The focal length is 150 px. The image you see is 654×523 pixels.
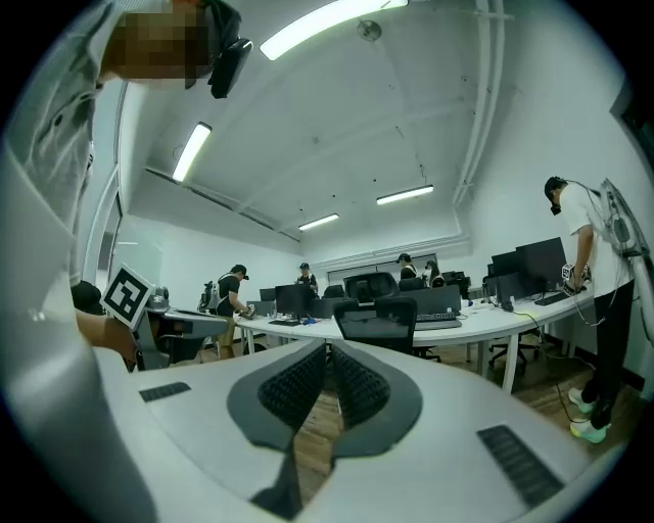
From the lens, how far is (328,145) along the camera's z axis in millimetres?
2323

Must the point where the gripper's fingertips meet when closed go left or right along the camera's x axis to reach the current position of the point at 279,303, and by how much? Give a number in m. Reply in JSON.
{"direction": "left", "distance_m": 0.648}

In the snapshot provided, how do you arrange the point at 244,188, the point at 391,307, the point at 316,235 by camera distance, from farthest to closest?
the point at 316,235, the point at 244,188, the point at 391,307

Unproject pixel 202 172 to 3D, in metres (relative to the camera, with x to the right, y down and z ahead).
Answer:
(-2.637, -1.876, 2.439)

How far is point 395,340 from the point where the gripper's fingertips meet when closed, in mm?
919

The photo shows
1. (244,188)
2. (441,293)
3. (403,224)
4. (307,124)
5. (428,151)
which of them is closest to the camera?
(441,293)

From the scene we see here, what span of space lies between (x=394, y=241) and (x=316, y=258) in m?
2.70

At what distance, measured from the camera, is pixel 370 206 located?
167.99 inches

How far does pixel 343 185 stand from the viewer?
135.37 inches

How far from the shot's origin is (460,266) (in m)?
3.32

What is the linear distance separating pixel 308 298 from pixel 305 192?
285.5 cm

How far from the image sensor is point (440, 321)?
3.018 feet

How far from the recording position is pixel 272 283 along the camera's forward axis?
440.0cm

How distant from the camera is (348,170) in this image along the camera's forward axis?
117.15 inches

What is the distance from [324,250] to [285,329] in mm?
4030

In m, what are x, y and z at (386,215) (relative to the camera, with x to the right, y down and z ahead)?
(1.706, -1.347, 4.235)

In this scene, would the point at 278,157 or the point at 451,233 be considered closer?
the point at 278,157

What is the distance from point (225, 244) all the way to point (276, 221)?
187.6 cm

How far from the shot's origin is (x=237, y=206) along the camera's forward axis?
12.257 feet

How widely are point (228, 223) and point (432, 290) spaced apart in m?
4.53

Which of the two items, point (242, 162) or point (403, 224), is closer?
point (242, 162)

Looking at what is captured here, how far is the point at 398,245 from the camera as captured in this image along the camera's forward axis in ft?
13.19

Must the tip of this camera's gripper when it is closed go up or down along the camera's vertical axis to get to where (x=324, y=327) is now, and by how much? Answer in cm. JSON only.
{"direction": "down", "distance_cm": 56.3}

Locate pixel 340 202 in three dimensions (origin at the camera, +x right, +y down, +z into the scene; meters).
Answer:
(0.344, -1.607, 4.074)

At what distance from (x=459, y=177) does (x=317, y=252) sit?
187.87 inches

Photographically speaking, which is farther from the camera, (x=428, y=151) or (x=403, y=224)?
(x=403, y=224)

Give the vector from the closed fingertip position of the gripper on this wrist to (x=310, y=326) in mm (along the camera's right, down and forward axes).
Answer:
(-175, 602, 1364)
